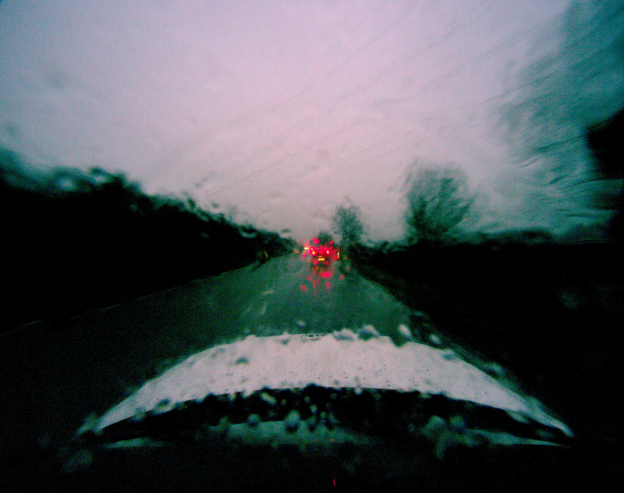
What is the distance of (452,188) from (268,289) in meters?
12.5

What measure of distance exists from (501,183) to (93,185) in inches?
753

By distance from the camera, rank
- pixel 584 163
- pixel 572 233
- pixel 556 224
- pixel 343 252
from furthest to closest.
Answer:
pixel 343 252 → pixel 556 224 → pixel 572 233 → pixel 584 163

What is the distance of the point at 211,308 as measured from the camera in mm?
6098

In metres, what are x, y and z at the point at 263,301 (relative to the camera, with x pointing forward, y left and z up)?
(6.94, 1.58, -1.66)

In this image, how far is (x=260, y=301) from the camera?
675cm

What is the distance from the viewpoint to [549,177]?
7624mm

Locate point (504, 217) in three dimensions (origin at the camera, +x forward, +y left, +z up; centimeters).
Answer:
(961, -775, 112)

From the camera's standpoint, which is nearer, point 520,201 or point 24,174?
point 520,201

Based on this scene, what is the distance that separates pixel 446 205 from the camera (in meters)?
14.3

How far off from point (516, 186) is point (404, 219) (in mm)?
10691

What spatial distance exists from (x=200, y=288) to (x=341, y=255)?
69.9 feet

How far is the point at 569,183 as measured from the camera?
6955 millimetres

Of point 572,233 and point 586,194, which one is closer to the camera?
point 572,233

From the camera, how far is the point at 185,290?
8628 mm

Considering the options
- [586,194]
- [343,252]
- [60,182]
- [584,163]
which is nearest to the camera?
[584,163]

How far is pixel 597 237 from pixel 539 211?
3837 millimetres

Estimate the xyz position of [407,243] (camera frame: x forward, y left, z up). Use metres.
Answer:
(16.98, -6.66, 0.12)

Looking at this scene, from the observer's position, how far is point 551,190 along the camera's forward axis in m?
7.43

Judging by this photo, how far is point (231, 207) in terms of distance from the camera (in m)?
29.3

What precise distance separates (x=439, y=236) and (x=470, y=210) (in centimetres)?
225

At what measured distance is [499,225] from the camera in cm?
919
